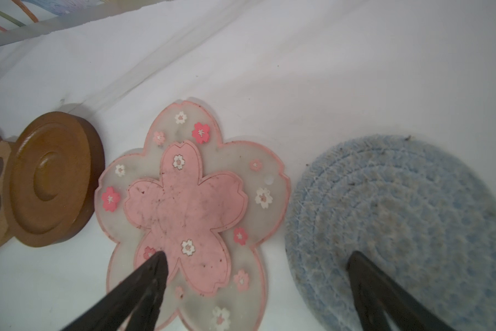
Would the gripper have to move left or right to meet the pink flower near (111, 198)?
left

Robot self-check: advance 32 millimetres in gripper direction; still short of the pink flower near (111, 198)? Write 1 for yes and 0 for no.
1

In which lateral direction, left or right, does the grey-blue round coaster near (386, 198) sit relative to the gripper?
right

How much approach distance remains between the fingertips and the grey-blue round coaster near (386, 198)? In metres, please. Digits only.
0.015

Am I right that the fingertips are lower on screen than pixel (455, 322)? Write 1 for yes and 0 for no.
0

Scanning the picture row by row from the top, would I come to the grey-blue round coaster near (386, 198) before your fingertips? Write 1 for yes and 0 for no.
1

